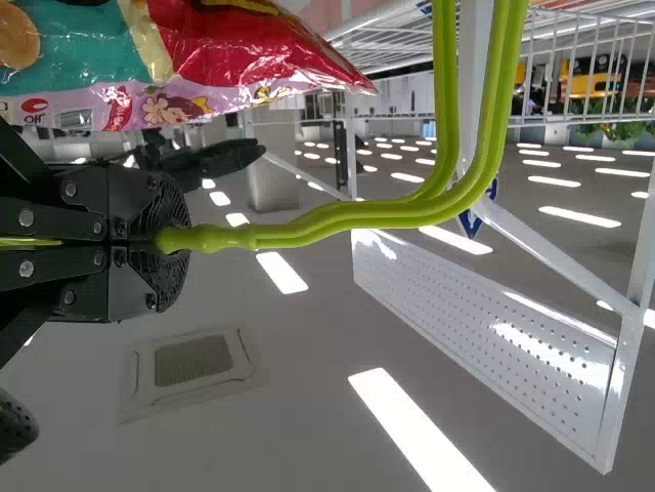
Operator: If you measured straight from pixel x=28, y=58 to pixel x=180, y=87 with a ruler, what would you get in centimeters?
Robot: ~7.0 cm
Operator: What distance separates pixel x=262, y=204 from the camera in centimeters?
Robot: ~627.6 cm
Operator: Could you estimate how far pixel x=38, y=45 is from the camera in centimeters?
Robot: ~18.5 cm
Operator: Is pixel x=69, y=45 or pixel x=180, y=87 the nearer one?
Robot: pixel x=69, y=45
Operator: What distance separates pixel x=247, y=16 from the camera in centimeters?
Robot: ~21.3 cm
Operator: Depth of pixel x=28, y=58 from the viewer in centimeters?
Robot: ~18.7 cm
